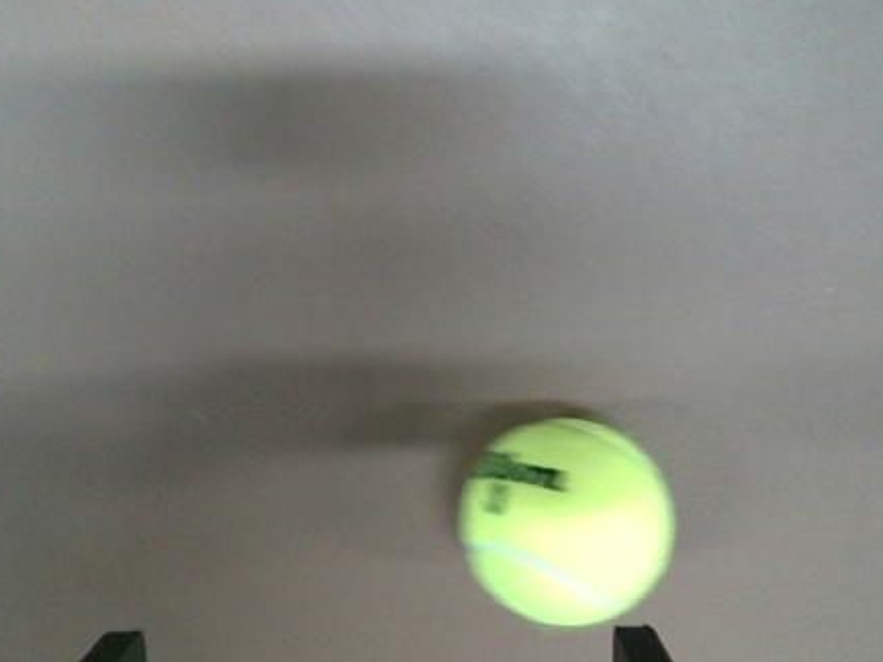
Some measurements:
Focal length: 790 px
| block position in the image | Can't see any block |
